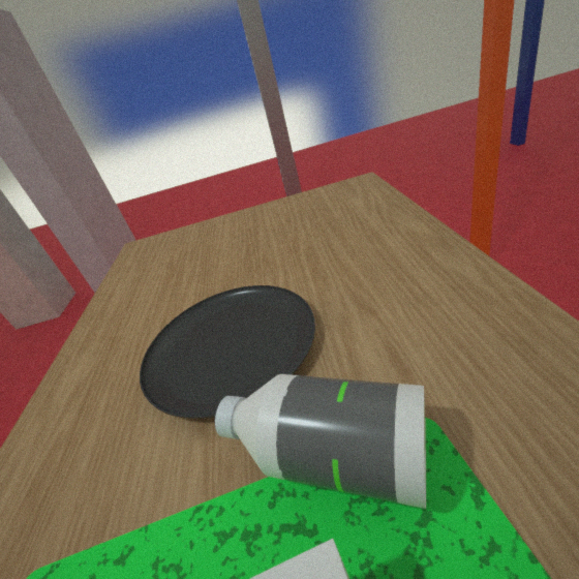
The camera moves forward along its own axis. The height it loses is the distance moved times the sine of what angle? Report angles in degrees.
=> About 33°.
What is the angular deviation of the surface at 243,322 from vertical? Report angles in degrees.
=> About 90°.
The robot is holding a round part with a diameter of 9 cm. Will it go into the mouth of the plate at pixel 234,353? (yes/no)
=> Yes.
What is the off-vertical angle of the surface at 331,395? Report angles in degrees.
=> About 84°.
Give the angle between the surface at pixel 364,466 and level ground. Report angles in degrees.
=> About 59°.
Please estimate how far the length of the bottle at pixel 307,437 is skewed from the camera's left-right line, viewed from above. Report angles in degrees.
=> About 17°.
